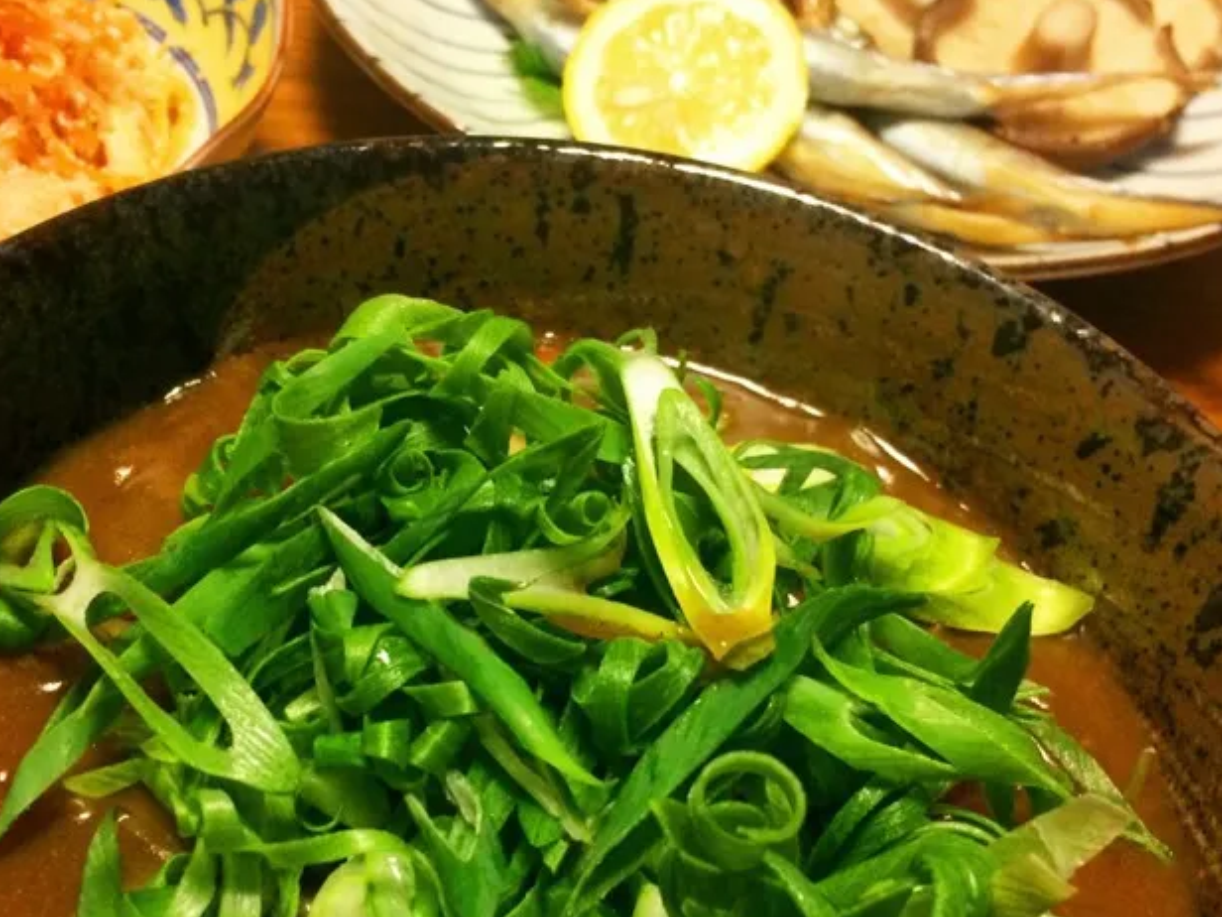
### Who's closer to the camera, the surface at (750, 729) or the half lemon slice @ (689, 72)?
The surface at (750, 729).

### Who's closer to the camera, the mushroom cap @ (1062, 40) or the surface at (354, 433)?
The surface at (354, 433).

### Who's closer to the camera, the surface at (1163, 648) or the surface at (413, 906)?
The surface at (413, 906).

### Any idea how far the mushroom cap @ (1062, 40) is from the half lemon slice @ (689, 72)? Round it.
3 inches.

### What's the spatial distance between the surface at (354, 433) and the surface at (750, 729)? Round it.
3 inches.

